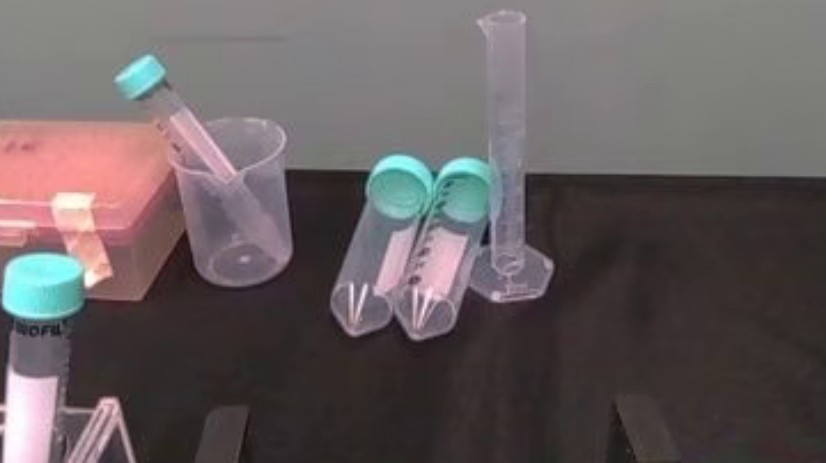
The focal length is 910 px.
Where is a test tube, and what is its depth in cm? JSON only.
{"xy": [398, 191], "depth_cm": 47.0}
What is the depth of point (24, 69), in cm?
86.3
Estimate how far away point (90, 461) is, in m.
0.26
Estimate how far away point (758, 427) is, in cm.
34.2
